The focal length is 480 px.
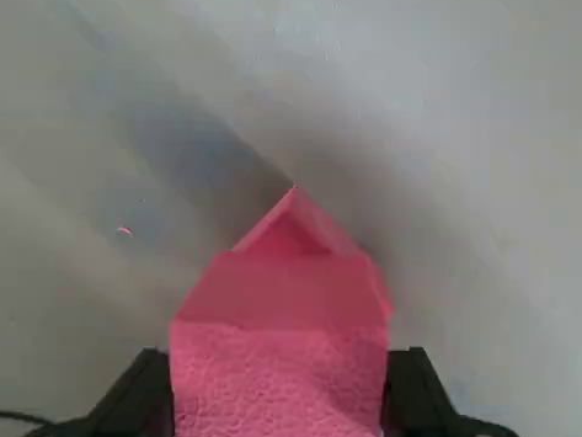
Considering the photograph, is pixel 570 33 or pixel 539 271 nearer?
pixel 570 33

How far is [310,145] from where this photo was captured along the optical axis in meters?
0.235

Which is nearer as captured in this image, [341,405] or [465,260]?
[341,405]

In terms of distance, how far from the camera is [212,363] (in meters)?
0.121

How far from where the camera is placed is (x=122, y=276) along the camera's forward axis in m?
0.257

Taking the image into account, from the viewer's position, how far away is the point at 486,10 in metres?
0.216

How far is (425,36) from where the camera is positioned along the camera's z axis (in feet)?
0.723

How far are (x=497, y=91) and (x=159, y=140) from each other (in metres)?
0.167

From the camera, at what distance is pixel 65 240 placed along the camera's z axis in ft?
0.834

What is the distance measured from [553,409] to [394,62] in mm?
209

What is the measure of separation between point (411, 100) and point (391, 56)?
0.023m

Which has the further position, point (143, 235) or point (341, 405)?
point (143, 235)

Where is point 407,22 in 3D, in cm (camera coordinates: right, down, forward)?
(5.5, -9.2, 22.0)

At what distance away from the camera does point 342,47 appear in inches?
8.82

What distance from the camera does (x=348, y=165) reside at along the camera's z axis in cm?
23.6

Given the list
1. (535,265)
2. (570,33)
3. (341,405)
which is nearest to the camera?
(341,405)

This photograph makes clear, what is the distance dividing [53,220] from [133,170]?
51 millimetres

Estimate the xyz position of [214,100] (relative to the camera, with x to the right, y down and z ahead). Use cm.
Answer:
(-3.7, -5.8, 23.3)

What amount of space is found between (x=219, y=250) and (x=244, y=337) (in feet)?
0.440

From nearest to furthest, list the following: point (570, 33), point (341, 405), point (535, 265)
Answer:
point (341, 405) → point (570, 33) → point (535, 265)

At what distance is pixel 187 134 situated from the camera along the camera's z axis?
0.780 ft

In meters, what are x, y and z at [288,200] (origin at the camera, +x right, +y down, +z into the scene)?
(-0.001, -0.009, 0.233)

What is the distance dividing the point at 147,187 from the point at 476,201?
16.7cm
